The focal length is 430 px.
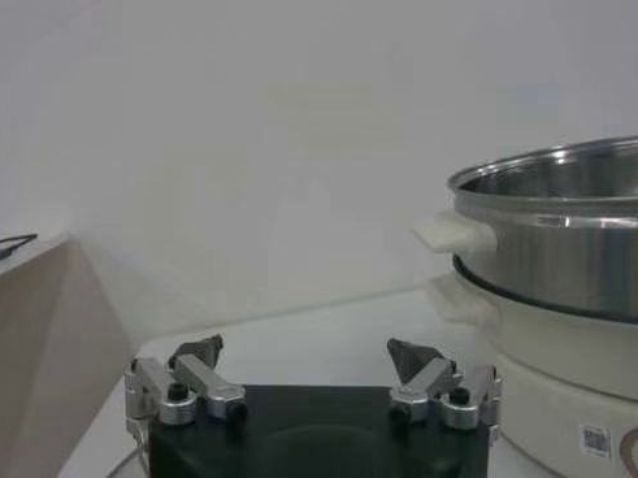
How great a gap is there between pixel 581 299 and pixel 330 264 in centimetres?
45.2

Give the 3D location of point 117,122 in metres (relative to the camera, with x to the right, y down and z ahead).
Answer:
(-0.306, -0.176, 0.628)

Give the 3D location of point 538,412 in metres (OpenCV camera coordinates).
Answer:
(0.166, 0.131, 0.333)

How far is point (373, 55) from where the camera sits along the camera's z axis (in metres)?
0.633

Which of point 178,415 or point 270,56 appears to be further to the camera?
point 270,56

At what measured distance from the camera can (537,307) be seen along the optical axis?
296 millimetres

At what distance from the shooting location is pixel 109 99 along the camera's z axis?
0.619m

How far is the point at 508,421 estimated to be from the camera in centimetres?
37.0

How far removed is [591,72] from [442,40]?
230 millimetres

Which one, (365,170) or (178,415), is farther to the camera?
(365,170)

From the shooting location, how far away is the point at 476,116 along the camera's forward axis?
26.11 inches

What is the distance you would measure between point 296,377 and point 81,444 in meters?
0.261

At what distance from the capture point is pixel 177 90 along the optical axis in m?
0.623

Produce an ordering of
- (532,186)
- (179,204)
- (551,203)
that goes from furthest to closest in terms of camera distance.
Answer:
(179,204), (532,186), (551,203)

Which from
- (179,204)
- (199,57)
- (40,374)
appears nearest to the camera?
(199,57)

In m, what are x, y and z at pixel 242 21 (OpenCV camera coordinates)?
(-0.111, -0.313, 0.608)

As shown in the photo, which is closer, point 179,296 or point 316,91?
point 316,91

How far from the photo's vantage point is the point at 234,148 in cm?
64.9

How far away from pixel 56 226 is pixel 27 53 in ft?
0.852

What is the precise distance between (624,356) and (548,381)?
0.060 metres

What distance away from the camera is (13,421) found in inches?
28.84

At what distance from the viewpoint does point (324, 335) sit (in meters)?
0.620

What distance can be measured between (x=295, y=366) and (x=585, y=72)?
603mm
